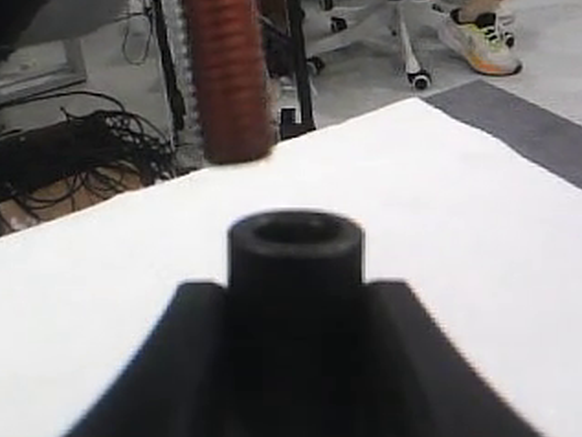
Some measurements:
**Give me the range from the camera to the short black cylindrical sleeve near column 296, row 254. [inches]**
4.3 in

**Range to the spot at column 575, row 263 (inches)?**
22.9 in

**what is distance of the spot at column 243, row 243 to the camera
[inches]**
4.4 in

